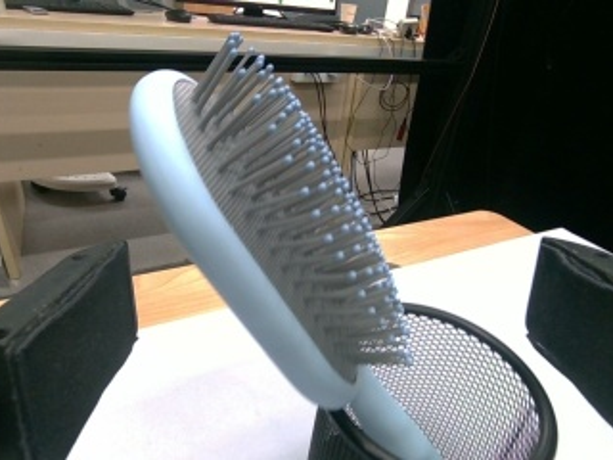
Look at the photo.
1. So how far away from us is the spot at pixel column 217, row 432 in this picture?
0.237 metres.
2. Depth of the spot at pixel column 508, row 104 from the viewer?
1.331 metres.
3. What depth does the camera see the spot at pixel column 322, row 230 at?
0.104 metres.
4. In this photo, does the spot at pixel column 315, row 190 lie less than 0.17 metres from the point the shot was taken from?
Yes.
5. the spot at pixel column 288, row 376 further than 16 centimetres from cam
No.
